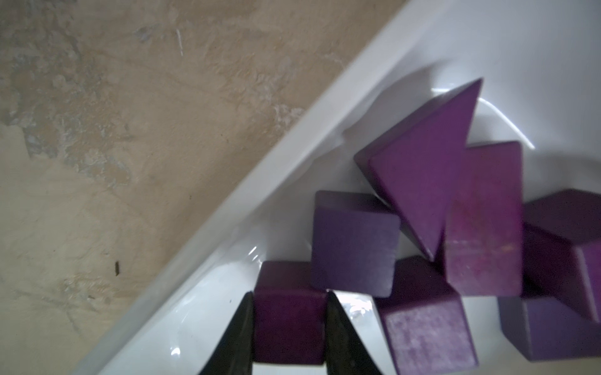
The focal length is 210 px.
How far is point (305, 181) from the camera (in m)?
0.10
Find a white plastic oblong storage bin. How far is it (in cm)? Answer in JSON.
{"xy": [529, 44], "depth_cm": 8.1}
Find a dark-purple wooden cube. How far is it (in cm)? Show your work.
Position in the image: (355, 224)
Edge pixels: (312, 240), (396, 247)
Span in pixels = sqrt((396 - 312)^2 + (247 - 240)^2) = 84 px
Actual span: about 2.8 cm
Depth = focal length * actual span / span in pixels = 210 * 2.8 / 84 = 7.0 cm
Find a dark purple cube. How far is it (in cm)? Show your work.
Position in the image: (289, 303)
Edge pixels: (254, 312), (325, 313)
Span in pixels = sqrt((325 - 254)^2 + (313 - 312)^2) = 71 px
Actual span: about 2.7 cm
Depth = focal length * actual span / span in pixels = 210 * 2.7 / 71 = 8.0 cm
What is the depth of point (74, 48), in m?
0.11
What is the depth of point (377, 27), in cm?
9.0
